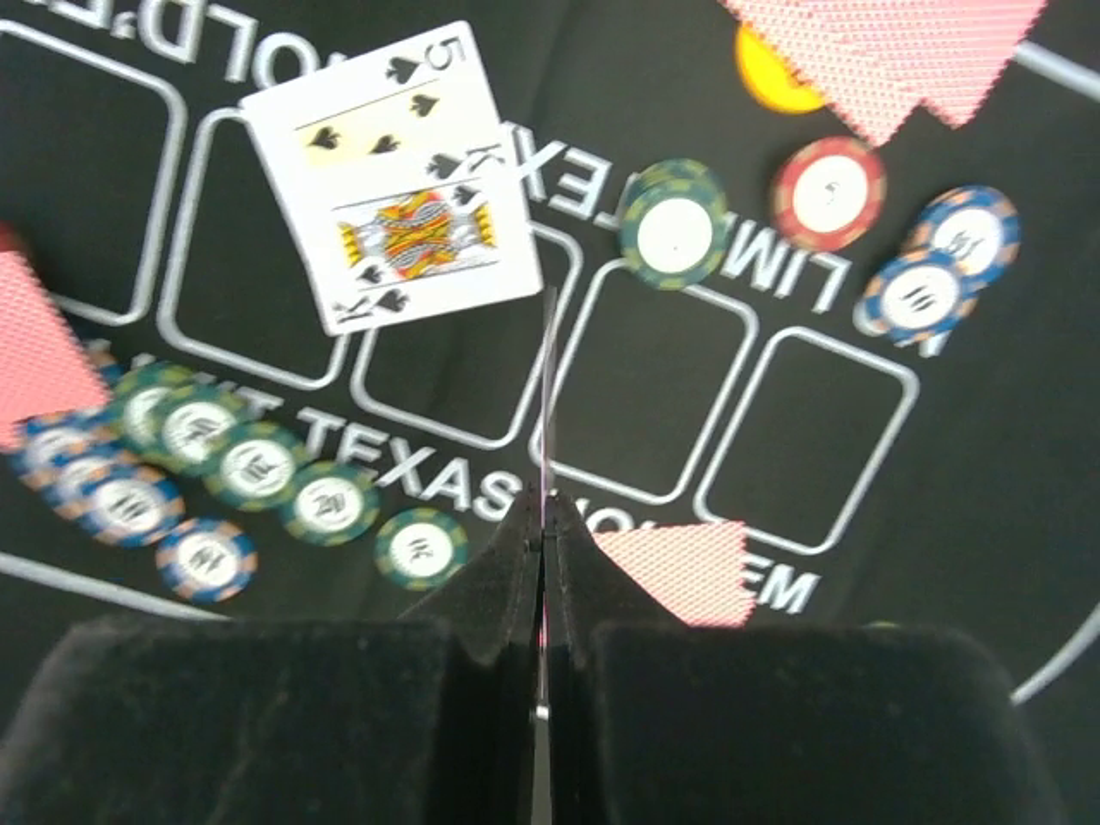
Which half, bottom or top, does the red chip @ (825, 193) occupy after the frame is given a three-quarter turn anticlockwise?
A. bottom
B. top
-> A
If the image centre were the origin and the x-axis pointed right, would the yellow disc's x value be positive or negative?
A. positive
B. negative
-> A
